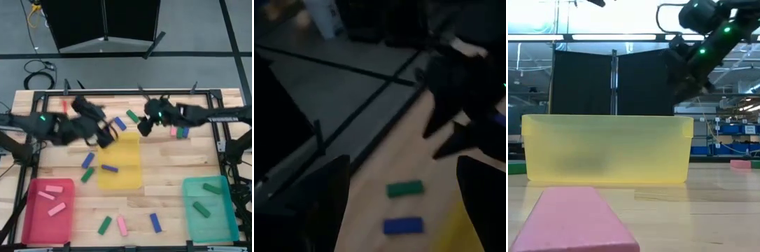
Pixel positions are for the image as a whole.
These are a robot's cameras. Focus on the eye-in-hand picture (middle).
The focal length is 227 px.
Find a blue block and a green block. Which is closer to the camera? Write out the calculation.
Blue block: at (403, 225), depth ≈ 41.9 cm
Green block: at (404, 188), depth ≈ 47.1 cm
Comparison: 41.9 < 47.1
Closer to the camera: blue block
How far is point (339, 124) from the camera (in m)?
2.044
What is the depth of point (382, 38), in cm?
286.8
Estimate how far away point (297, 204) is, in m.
0.062
